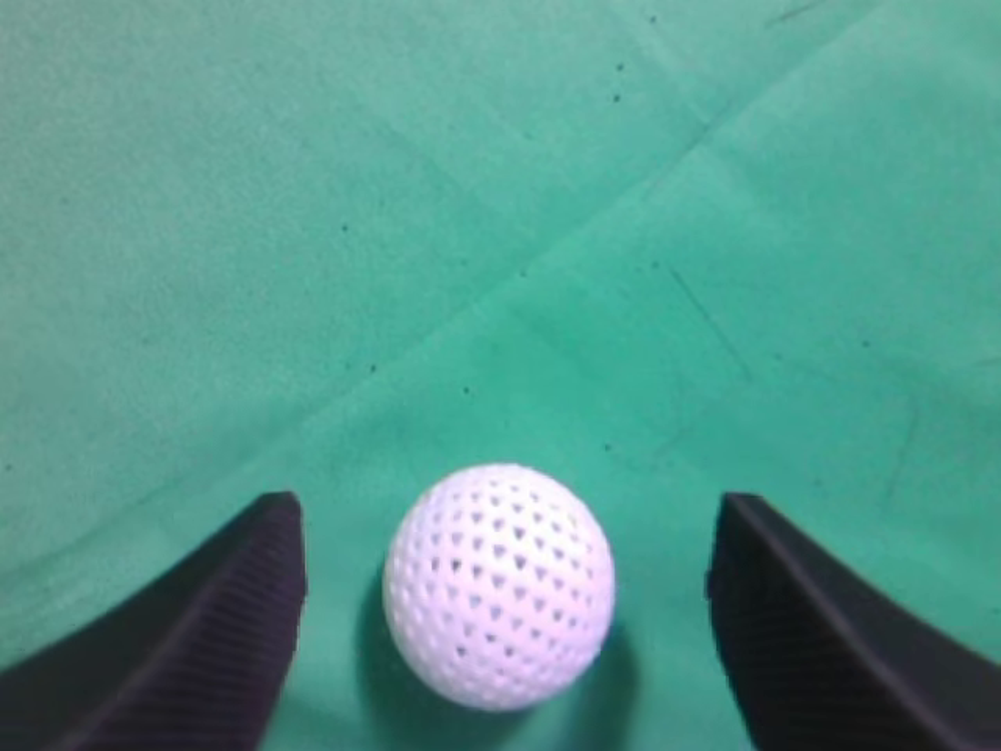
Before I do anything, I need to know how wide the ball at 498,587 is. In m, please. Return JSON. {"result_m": 0.039}
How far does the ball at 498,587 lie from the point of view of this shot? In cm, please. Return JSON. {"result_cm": 11.9}
